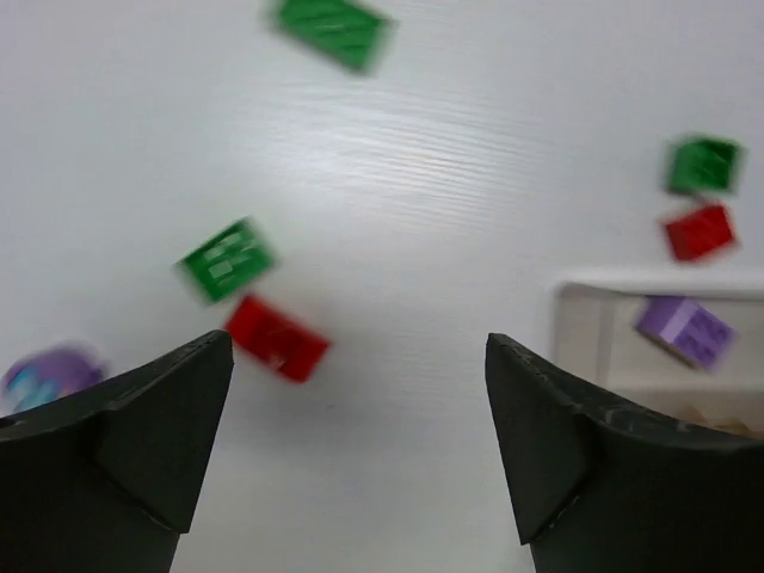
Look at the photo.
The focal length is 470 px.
<question>From the camera's view, which way should the gripper move to reach the green brick seen at (234, 256): right or left?</question>
<answer>left</answer>
<question>Which is horizontally closer to the left edge of the image, the green brick seen at (234, 256) or the purple brick seen at (675, 321)?</question>
<answer>the green brick</answer>
<question>Suppose the purple brick seen at (675, 321) gets bumped rightward in the photo. Does that move it toward the centre?</question>
<answer>no</answer>
